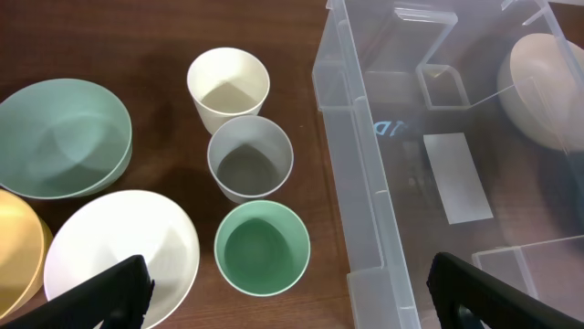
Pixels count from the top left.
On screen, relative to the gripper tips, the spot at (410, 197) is higher.
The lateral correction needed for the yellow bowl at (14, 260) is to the left.
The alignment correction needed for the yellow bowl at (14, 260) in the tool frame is 253 mm left and 123 mm down.
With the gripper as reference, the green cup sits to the left.
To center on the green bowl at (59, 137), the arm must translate left.
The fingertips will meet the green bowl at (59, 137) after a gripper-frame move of 247 mm left, 38 mm down and 219 mm forward.
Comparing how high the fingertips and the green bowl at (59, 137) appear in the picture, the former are lower.
